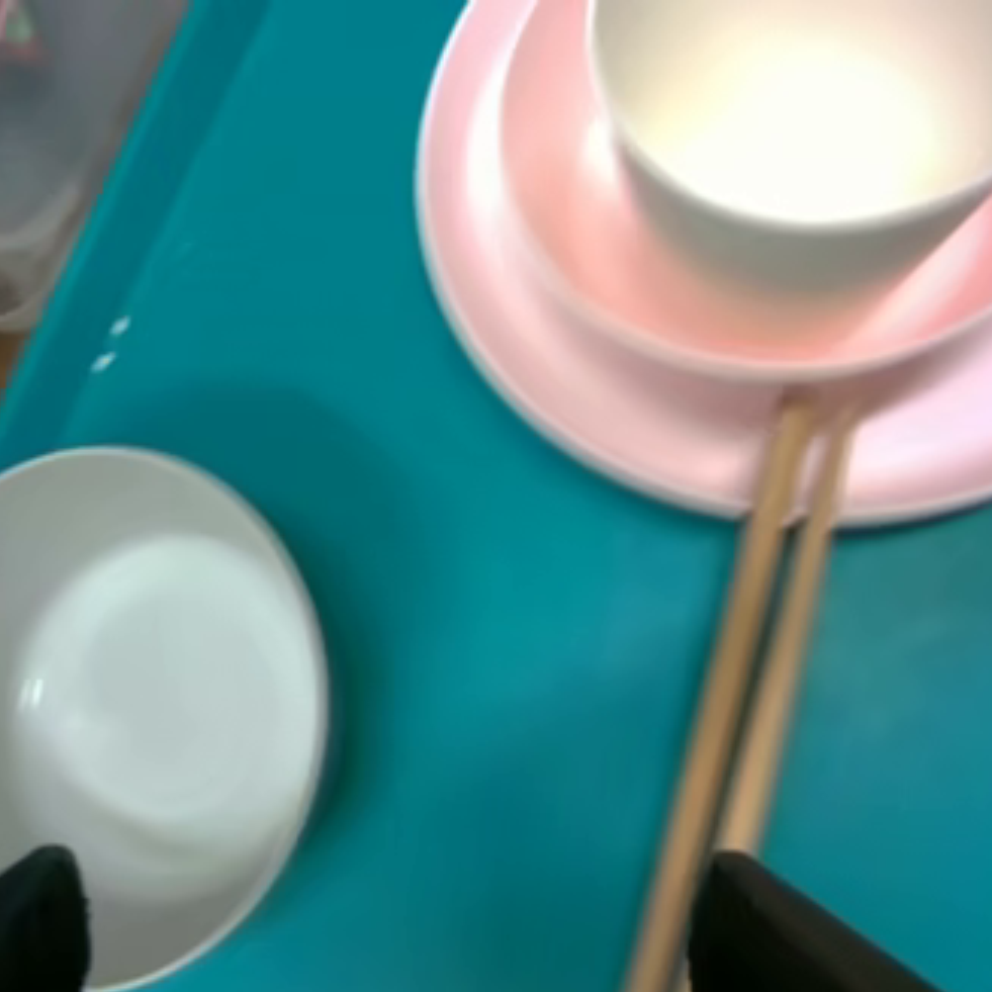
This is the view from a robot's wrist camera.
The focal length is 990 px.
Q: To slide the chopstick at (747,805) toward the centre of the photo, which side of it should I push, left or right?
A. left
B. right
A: B
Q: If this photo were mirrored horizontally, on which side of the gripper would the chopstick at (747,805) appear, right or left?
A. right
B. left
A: B
